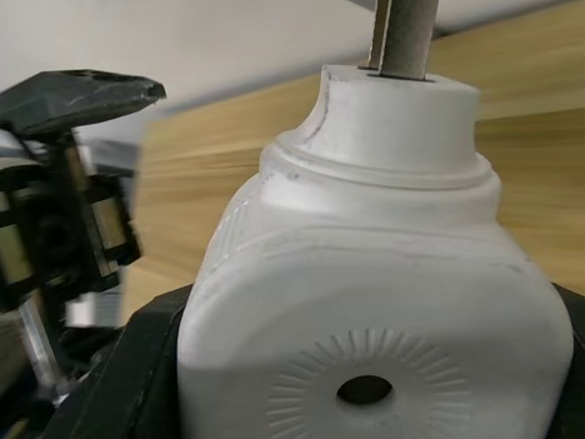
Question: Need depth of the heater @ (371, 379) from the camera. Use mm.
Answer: 70

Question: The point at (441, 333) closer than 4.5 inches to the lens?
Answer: yes

